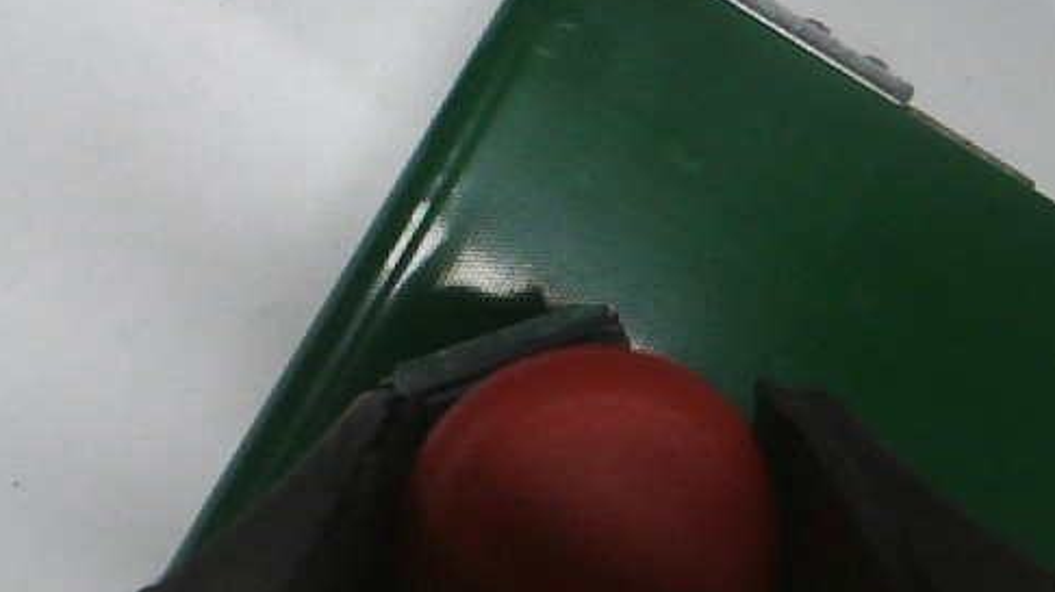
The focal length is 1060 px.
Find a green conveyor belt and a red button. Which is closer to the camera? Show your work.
Green conveyor belt: pixel (825, 267), depth ≈ 20.9 cm
Red button: pixel (591, 545), depth ≈ 10.2 cm
Comparison: 10.2 < 20.9
Closer to the camera: red button
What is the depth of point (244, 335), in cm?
25.5
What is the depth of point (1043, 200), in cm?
21.7
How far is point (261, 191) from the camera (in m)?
0.257
